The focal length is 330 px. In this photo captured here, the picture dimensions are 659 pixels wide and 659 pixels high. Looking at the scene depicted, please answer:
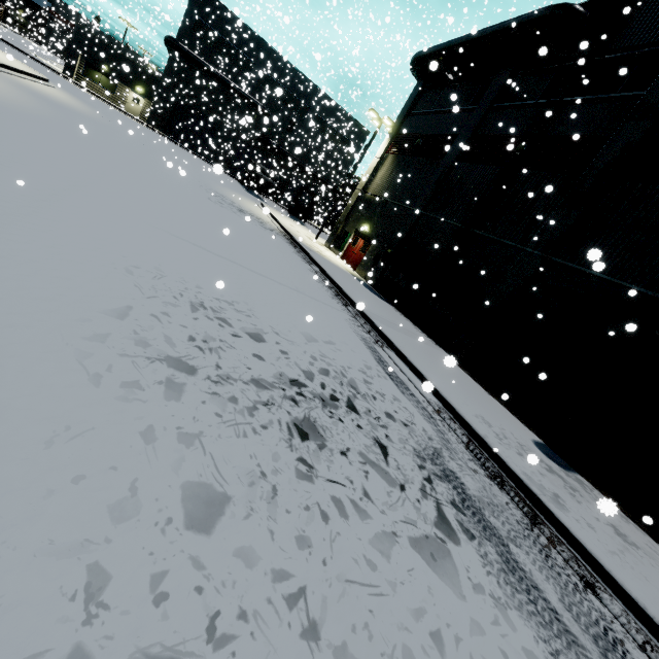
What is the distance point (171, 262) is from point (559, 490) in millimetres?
9043

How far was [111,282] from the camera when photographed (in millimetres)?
4719

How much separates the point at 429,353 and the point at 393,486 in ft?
26.1

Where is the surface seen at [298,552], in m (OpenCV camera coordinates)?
(-0.26, 1.82, 2.70)

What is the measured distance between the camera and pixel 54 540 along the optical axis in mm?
1933

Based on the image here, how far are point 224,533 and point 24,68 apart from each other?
29.4 meters

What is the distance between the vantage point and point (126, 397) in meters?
3.10

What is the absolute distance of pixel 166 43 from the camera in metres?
35.9

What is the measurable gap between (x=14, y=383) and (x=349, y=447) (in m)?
3.47

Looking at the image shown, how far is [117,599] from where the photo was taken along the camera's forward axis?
6.09 feet

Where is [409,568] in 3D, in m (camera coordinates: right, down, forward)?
(0.77, 2.30, 3.17)

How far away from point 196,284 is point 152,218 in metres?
3.58

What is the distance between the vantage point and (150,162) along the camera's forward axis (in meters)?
16.6

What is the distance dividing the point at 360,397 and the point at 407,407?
1.38 metres

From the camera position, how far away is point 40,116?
462 inches

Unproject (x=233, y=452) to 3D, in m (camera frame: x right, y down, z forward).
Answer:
(-0.94, 1.21, 3.23)

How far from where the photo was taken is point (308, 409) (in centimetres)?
463

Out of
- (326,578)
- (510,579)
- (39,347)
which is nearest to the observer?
(326,578)

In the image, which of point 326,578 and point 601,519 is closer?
point 326,578

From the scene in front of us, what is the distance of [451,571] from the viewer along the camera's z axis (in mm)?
3439

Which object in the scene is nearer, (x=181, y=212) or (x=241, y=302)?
(x=241, y=302)

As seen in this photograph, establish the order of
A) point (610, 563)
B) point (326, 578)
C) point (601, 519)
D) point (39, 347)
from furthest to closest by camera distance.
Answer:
point (601, 519)
point (610, 563)
point (39, 347)
point (326, 578)

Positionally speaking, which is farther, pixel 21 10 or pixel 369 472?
pixel 21 10
